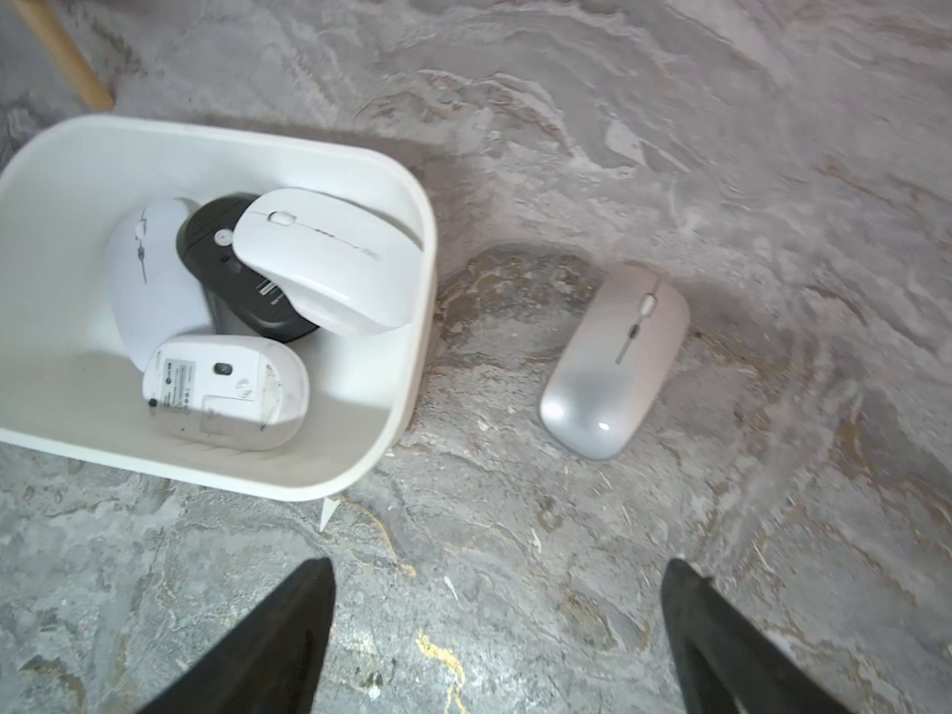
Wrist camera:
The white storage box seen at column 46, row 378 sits 12 inches from the gripper's fingertips.
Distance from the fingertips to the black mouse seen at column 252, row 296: 8 inches.
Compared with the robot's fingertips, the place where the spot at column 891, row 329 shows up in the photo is higher.
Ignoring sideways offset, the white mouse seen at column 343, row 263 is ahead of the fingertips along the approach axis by 6 inches.
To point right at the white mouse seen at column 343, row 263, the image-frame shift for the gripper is up.
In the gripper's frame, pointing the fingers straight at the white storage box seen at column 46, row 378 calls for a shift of 10 inches to the left and 1 inch down.
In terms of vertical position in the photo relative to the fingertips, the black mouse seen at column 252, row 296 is further up.
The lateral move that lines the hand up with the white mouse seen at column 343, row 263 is 3 inches to the left.
